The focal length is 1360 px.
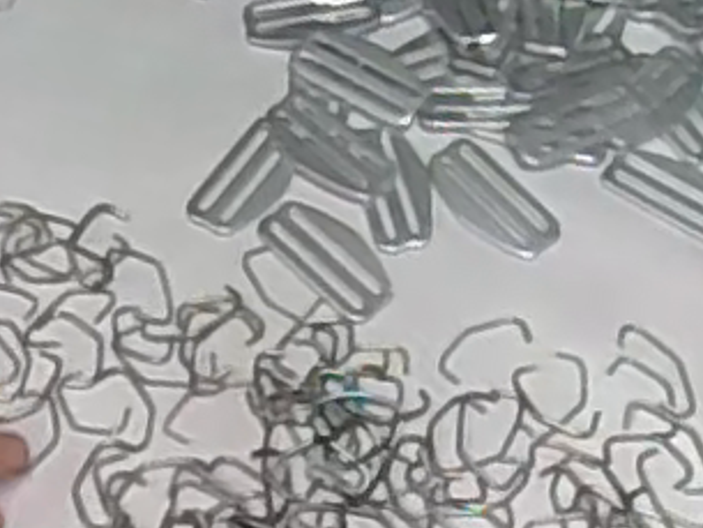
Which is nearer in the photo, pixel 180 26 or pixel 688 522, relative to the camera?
pixel 688 522

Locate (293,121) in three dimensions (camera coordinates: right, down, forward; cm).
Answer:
(-2.4, -5.9, 56.2)

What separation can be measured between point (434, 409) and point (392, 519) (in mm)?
46

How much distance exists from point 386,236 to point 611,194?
0.314 ft

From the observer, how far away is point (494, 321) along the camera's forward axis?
52.1cm

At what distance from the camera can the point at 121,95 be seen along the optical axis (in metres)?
0.57

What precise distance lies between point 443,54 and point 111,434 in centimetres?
21.9

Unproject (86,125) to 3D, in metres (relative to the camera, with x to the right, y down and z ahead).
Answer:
(-0.110, -0.057, 0.562)

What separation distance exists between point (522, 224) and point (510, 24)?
101 mm

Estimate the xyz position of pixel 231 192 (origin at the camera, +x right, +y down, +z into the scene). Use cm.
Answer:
(-4.8, -2.9, 54.4)

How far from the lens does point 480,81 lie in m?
0.58

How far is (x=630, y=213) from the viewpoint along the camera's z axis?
553 millimetres

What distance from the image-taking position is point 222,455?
483mm

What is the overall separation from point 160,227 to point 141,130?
0.163 ft

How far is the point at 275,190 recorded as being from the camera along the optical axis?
1.789 feet

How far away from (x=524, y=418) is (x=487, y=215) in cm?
8.9

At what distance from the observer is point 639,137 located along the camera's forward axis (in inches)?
22.44

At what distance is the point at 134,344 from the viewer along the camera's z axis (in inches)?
20.01

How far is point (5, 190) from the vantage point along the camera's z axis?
542mm
